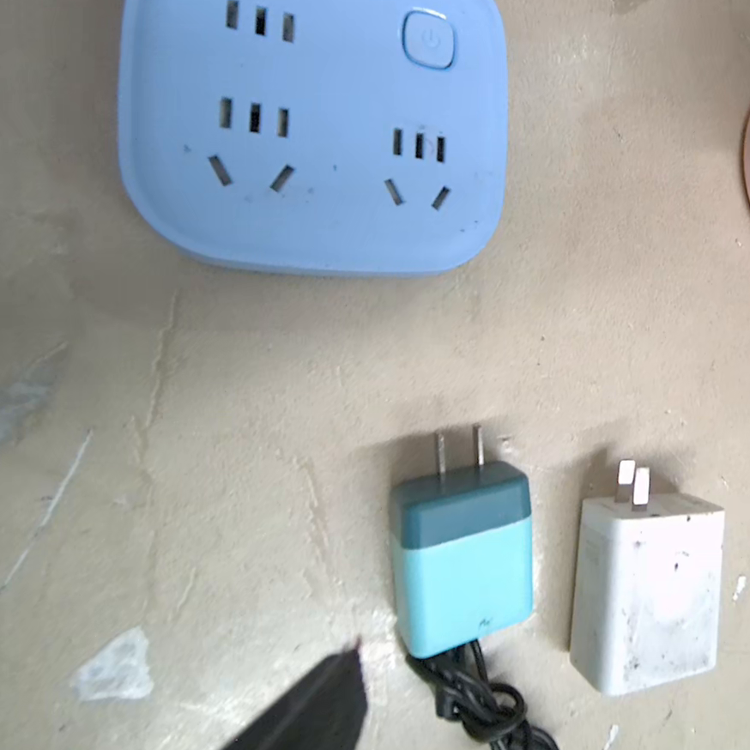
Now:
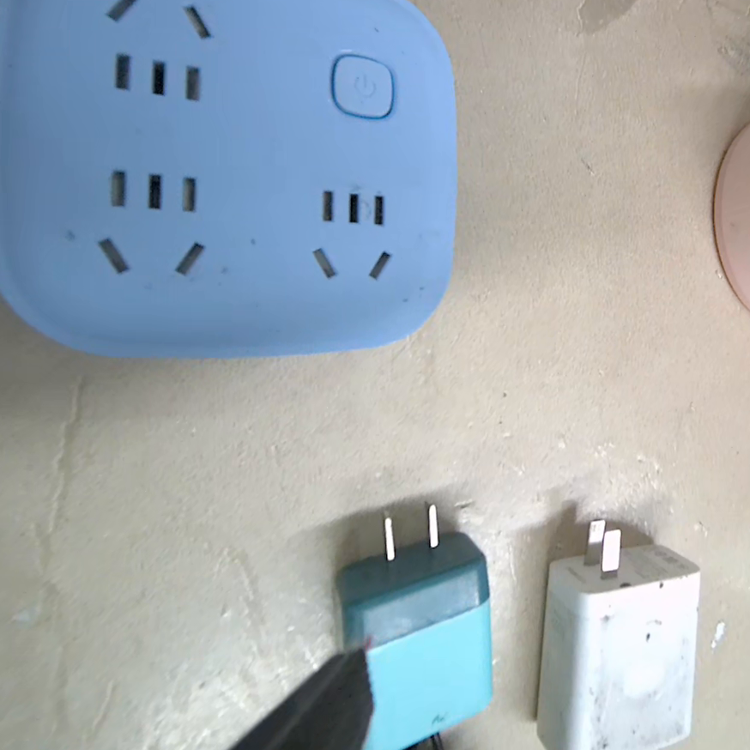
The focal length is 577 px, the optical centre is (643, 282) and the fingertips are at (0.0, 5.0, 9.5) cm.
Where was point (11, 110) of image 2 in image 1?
[142, 39]
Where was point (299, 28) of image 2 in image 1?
out of view
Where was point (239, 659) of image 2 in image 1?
[304, 561]
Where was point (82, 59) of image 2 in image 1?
[200, 1]
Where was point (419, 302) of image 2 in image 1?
[474, 233]
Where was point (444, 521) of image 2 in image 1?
[488, 448]
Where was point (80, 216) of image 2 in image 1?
[194, 134]
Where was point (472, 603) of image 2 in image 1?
[516, 516]
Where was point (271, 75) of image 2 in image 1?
[353, 25]
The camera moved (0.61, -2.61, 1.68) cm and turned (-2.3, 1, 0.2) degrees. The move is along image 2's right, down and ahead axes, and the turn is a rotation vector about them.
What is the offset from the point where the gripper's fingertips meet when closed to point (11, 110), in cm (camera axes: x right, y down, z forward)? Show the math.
In image 1: (142, 39)
Lens distortion: small
With the camera's turn undone = (142, 39) rotated by (2.3, -1, -0.2) degrees = (114, 9)
Parallax in x = 114 − 11 = 103 px
Pixels from centre = 114 − 643 = -529 px
Depth = (focal length × move right − pixels from centre × move ahead) / parallax = (577 × 0.61 − (-529) × 1.68) / 103 = (351.97 − (-888.72)) / 103 = 1240.69 / 103 = 12.0 cm
Right of the camera ≈ -13.2 cm
Down from the camera ≈ -3.4 cm
From the fingertips = (right, down, depth) − fingertips = (-13.2, -3.4, 12.0) − (0.0, 5.0, 9.5) = (-13.2, -8.4, 2.5) cm
Would the fingertips close on that exact spot? no
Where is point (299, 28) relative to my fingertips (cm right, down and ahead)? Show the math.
In image 1: out of view, so can't triangulate
Depth by eye ≈ 13.9 cm
Right of the camera ≈ -8.3 cm
Down from the camera ≈ -5.7 cm
From the fingertips = (right, down, depth) − fingertips = (-8.3, -5.7, 13.9) − (0.0, 5.0, 9.5) = (-8.3, -10.7, 4.4) cm
Would the fingertips close on that exact spot? no
